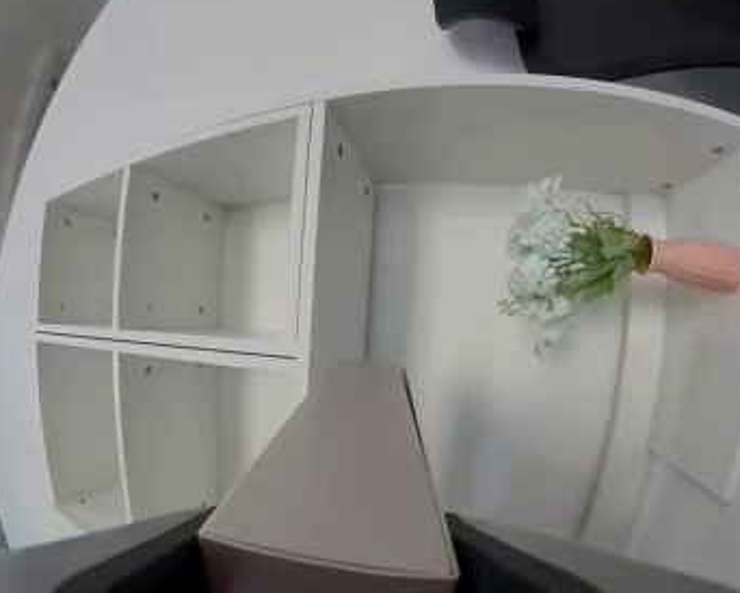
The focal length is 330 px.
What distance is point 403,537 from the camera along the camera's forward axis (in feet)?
0.207

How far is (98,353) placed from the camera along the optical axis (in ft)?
2.054

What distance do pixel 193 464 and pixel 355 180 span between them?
0.605 meters

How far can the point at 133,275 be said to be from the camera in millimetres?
439

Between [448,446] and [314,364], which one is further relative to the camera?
[448,446]

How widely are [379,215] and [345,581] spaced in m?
0.573

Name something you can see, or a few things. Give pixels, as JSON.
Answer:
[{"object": "pink vase", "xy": [693, 265]}]

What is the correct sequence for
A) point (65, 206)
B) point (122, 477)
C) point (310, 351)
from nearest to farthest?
1. point (310, 351)
2. point (122, 477)
3. point (65, 206)

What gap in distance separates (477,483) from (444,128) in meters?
0.547

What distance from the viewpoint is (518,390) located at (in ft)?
1.644

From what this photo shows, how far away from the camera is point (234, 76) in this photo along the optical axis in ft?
2.214

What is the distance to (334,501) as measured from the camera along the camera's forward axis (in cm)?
7.7

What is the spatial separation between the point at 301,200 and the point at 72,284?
2.031 ft

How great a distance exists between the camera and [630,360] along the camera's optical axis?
1.482ft

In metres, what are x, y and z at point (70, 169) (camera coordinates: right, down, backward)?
(-1.027, -0.505, -0.880)

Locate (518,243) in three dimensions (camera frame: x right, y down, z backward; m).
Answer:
(0.172, -0.065, -0.375)

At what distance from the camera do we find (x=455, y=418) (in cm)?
52.0

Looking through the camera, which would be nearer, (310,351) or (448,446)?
(310,351)
